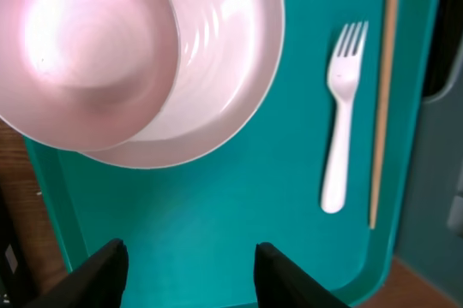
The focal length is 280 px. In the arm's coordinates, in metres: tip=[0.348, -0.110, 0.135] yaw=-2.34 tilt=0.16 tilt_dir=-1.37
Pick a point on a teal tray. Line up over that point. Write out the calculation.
Teal tray: pixel (200, 205)
Going straight down, the gripper lands at: (175, 145)
Error right in the image ~ 0.021 m
Error up in the image ~ -0.060 m
Image right, in the arm's axes = (cos(yaw), sin(yaw)) = (cos(-2.34), sin(-2.34)) = (-0.696, -0.718)
Image up, in the arm's axes = (-sin(yaw), cos(yaw)) = (0.718, -0.696)
Move = error right * image right + error up * image up = 0.021 * (-0.696, -0.718) + (-0.060) * (0.718, -0.696) = (-0.058, 0.027) m
Goal = tip + move = (0.348, -0.110) + (-0.058, 0.027) = (0.290, -0.083) m
Length of the move = sqrt((-0.058)**2 + 0.027**2) = 0.064 m
Lined up before moving (within 0.02 m)? 0.064 >= 0.02, so no
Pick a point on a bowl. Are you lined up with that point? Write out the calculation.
Bowl: pixel (68, 73)
Going straight down, the gripper lands at: (175, 145)
Error right in the image ~ -0.076 m
Error up in the image ~ 0.054 m
Image right, in the arm's axes = (cos(yaw), sin(yaw)) = (cos(-2.34), sin(-2.34)) = (-0.696, -0.718)
Image up, in the arm's axes = (-sin(yaw), cos(yaw)) = (0.718, -0.696)
Move = error right * image right + error up * image up = -0.076 * (-0.696, -0.718) + 0.054 * (0.718, -0.696) = (0.092, 0.017) m
Goal = tip + move = (0.348, -0.110) + (0.092, 0.017) = (0.440, -0.093) m
Length of the move = sqrt(0.092**2 + 0.017**2) = 0.094 m
Lined up (within 0.02 m)? 0.094 >= 0.02, so no
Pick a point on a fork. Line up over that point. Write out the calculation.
Fork: pixel (339, 128)
Going straight down, the gripper lands at: (175, 145)
Error right in the image ~ 0.130 m
Error up in the image ~ 0.012 m
Image right, in the arm's axes = (cos(yaw), sin(yaw)) = (cos(-2.34), sin(-2.34)) = (-0.696, -0.718)
Image up, in the arm's axes = (-sin(yaw), cos(yaw)) = (0.718, -0.696)
Move = error right * image right + error up * image up = 0.130 * (-0.696, -0.718) + 0.012 * (0.718, -0.696) = (-0.082, -0.102) m
Goal = tip + move = (0.348, -0.110) + (-0.082, -0.102) = (0.266, -0.212) m
Length of the move = sqrt((-0.082)**2 + (-0.102)**2) = 0.131 m
Lined up before moving (within 0.02 m)? 0.131 >= 0.02, so no
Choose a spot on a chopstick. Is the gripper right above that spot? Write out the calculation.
Chopstick: pixel (381, 120)
Going straight down, the gripper lands at: (175, 145)
Error right in the image ~ 0.169 m
Error up in the image ~ 0.018 m
Image right, in the arm's axes = (cos(yaw), sin(yaw)) = (cos(-2.34), sin(-2.34)) = (-0.696, -0.718)
Image up, in the arm's axes = (-sin(yaw), cos(yaw)) = (0.718, -0.696)
Move = error right * image right + error up * image up = 0.169 * (-0.696, -0.718) + 0.018 * (0.718, -0.696) = (-0.105, -0.134) m
Goal = tip + move = (0.348, -0.110) + (-0.105, -0.134) = (0.243, -0.244) m
Length of the move = sqrt((-0.105)**2 + (-0.134)**2) = 0.170 m
Lined up (within 0.02 m)? 0.170 >= 0.02, so no
